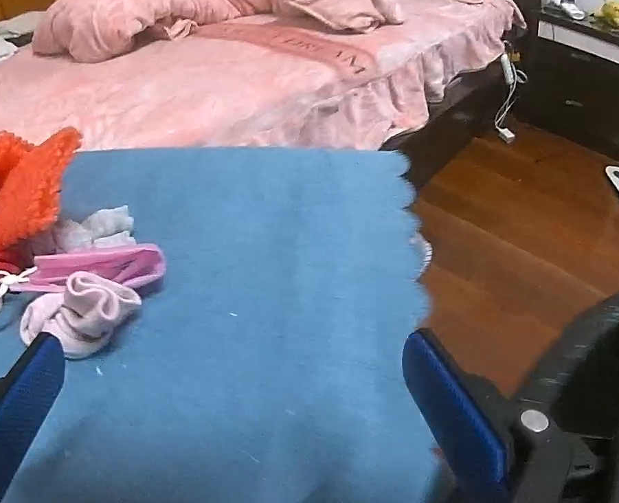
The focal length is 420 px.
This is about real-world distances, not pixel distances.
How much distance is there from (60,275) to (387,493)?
0.645ft

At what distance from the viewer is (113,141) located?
20.07 inches

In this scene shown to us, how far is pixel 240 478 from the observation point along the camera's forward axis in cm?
16.1

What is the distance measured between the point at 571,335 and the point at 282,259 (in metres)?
0.18

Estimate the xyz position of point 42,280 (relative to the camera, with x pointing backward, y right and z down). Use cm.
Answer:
(-19.4, -14.2, 1.8)

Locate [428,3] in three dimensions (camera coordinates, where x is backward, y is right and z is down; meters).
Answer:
(-1.198, 0.433, -0.801)

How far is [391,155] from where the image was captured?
35.8 centimetres

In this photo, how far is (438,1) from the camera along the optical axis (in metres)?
1.25

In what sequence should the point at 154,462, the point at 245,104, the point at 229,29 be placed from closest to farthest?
the point at 154,462 < the point at 245,104 < the point at 229,29

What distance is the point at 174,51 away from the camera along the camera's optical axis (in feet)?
2.66

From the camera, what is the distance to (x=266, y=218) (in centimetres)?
29.1

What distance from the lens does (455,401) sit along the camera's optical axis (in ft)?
0.27

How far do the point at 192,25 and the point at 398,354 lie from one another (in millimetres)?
1015

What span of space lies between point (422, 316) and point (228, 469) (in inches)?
5.44

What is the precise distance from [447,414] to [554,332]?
91.9cm

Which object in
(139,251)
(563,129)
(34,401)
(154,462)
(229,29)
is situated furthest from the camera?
(563,129)

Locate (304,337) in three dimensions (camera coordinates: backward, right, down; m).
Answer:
(-0.219, -0.002, 0.045)

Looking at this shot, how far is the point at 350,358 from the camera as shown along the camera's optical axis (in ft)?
0.69

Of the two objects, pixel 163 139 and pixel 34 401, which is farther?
pixel 163 139

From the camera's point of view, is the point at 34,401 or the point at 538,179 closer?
the point at 34,401

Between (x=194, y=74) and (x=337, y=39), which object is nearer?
(x=194, y=74)

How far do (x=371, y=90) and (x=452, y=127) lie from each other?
46.6cm

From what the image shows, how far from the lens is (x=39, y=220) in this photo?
7.36 inches
